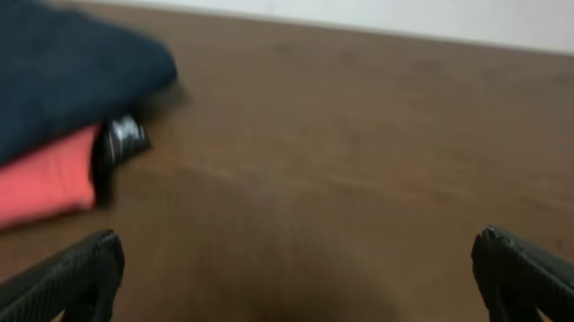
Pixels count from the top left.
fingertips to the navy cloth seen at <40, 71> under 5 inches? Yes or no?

no

